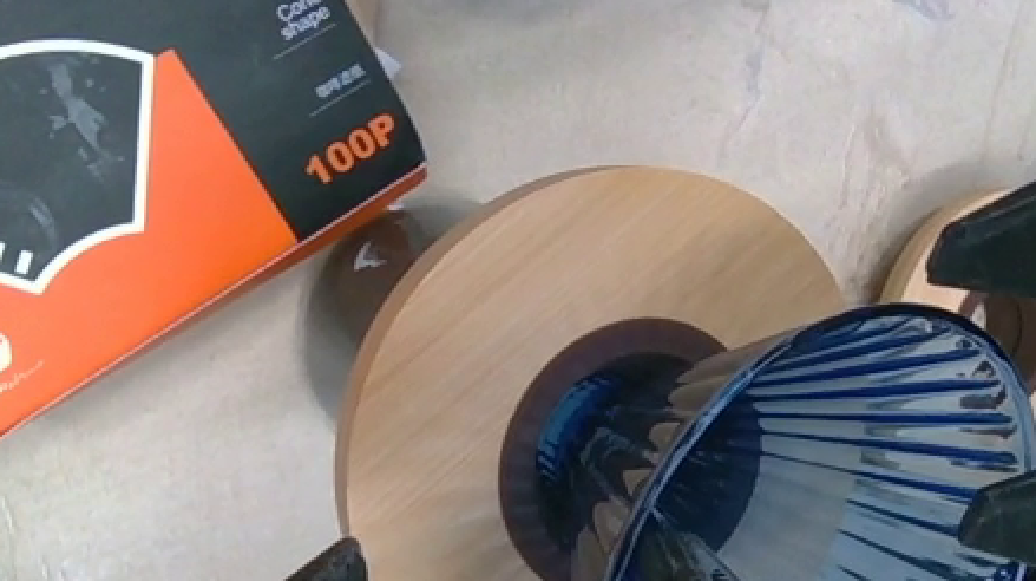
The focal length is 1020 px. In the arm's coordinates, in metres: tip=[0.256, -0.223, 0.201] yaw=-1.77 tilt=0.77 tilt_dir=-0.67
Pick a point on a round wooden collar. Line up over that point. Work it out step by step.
Round wooden collar: pixel (456, 374)
Going straight down, the gripper lands at: (428, 470)
Offset right in the picture ≈ 0.006 m
Offset up in the picture ≈ 0.017 m
Picture right, in the arm's axes = (cos(yaw), sin(yaw)) = (cos(-1.77), sin(-1.77)) = (-0.198, -0.980)
Picture up, in the arm's axes = (-sin(yaw), cos(yaw)) = (0.980, -0.198)
Move = offset right * picture right + offset up * picture up = 0.006 * (-0.198, -0.980) + 0.017 * (0.980, -0.198) = (0.015, -0.009) m
New position = tip + move = (0.256, -0.223) + (0.015, -0.009) = (0.271, -0.232) m
Length of the move = sqrt(0.015^2 + (-0.009)^2) = 0.017 m
Lined up already (within 0.02 m)? 0.017 < 0.02, so yes
